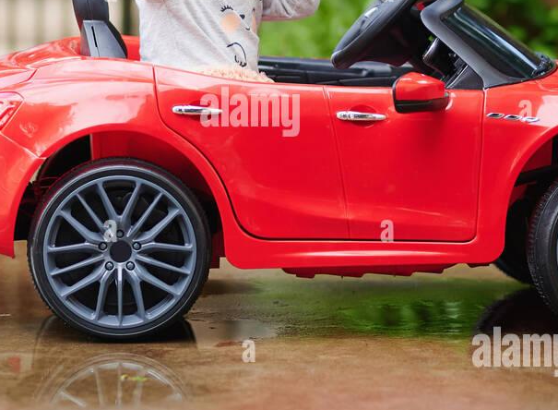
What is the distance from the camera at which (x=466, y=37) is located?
5544 mm

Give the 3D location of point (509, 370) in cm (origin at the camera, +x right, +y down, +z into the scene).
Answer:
(75, 54, 515)

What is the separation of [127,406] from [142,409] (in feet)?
0.18

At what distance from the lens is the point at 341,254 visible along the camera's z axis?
17.8 ft

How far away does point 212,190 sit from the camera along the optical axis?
5365 mm

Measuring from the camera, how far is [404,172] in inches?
213

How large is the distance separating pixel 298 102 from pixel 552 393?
1286 mm

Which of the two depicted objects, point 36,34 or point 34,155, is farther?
point 36,34

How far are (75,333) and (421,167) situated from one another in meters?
1.35

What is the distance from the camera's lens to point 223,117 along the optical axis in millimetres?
5327

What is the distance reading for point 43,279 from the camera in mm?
5340

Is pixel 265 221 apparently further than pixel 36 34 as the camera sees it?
No

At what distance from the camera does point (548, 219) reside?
5405mm

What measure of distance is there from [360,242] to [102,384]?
1.07 meters

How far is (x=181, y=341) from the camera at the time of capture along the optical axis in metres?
5.47

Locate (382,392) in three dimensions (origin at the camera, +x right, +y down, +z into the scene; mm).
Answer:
(317, 576, 4871)

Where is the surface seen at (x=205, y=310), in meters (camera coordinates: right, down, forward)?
(-0.28, 0.40, 5.97)

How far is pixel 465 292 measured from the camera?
20.9ft

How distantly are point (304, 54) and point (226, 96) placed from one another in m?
4.92

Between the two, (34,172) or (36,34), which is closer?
(34,172)

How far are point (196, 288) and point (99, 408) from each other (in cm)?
81
